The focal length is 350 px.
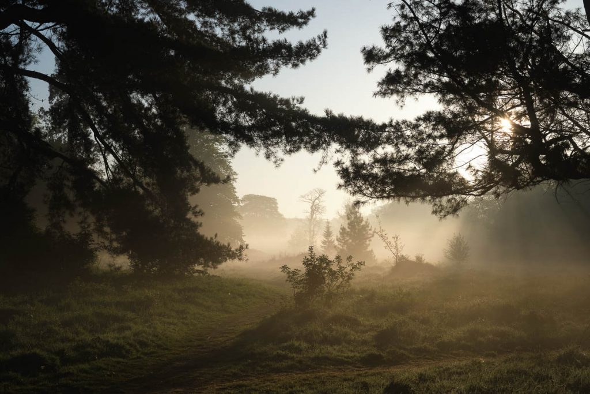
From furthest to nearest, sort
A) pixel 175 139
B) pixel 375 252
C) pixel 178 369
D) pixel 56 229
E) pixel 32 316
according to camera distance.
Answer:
pixel 375 252
pixel 56 229
pixel 175 139
pixel 32 316
pixel 178 369

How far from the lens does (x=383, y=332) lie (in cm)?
909

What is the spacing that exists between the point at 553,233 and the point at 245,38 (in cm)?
4088

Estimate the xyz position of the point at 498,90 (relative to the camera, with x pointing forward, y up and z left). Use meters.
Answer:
(7.79, 2.34, -4.48)

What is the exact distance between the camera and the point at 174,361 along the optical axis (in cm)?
715

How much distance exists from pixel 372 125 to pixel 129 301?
883 cm

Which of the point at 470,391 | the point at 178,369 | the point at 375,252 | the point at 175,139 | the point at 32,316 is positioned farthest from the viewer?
the point at 375,252

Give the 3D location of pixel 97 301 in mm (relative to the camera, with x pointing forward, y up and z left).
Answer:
(10312, -3044, 5778)

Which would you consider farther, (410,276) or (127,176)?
(410,276)

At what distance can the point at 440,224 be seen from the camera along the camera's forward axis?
214ft

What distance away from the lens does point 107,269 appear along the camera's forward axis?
51.0 feet

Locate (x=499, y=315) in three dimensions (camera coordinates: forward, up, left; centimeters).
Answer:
(1082, -362, -627)

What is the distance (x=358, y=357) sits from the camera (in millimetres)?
7430

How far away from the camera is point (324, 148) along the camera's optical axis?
9.56 meters

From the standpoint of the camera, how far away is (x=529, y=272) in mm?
25500

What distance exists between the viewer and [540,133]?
7352 mm

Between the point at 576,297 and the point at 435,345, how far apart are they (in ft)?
26.4

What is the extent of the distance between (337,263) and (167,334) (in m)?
6.83

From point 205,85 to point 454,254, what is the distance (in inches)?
1043

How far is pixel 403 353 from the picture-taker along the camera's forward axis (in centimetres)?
786

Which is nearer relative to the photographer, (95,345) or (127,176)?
(95,345)

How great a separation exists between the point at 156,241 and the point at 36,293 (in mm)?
3650

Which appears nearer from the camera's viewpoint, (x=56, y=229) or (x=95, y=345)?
(x=95, y=345)
